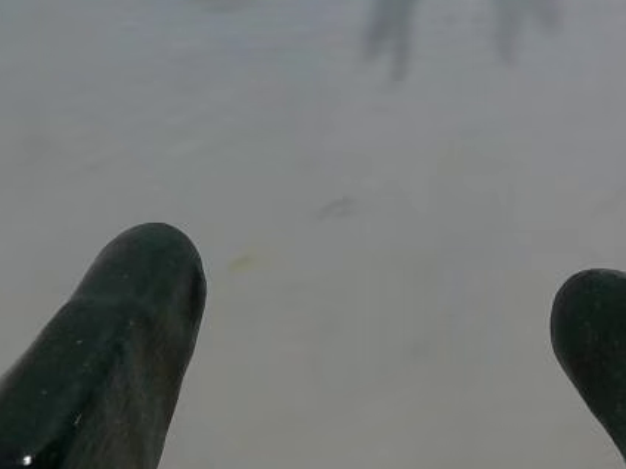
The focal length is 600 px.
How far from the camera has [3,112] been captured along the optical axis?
33.4cm

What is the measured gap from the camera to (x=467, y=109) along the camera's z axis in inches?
16.57

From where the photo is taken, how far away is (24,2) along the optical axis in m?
0.310

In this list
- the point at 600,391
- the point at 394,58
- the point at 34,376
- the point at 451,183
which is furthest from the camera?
the point at 451,183

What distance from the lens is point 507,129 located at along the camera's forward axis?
0.440m

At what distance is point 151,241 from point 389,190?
35.1 centimetres

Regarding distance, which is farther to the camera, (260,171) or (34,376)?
(260,171)

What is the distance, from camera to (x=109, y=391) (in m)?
0.066

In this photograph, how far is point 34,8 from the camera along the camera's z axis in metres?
0.312

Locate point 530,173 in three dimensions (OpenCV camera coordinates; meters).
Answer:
(0.173, -0.049, 0.470)

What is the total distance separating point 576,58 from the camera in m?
0.427

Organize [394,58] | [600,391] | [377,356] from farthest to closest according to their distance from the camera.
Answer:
[377,356]
[394,58]
[600,391]

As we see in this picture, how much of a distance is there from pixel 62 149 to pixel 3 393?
317 mm

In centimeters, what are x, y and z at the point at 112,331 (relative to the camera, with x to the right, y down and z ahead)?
(-2.3, 1.1, 7.1)

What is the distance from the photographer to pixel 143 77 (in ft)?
1.132

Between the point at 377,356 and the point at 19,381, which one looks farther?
the point at 377,356

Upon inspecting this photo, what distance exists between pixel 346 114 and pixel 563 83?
6.73 inches

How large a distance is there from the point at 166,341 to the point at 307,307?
1.275ft

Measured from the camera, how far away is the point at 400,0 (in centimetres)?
36.5

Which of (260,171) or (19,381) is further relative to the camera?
(260,171)

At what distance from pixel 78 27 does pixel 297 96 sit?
0.128 metres

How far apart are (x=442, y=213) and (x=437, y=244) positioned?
1.14 inches

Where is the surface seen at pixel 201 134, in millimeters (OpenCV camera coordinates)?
(-68, -61, 372)
